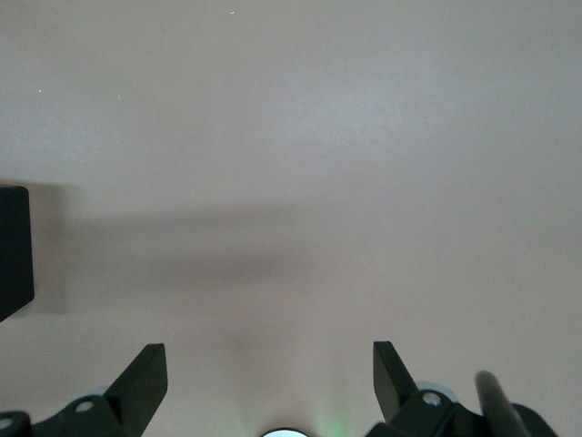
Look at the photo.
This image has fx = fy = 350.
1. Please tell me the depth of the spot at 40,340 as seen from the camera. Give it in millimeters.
687 mm
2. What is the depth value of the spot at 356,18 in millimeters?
561 mm
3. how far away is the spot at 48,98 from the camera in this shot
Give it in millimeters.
599 mm
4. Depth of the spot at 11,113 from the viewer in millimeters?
606 mm
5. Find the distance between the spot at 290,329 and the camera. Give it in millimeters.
668 mm
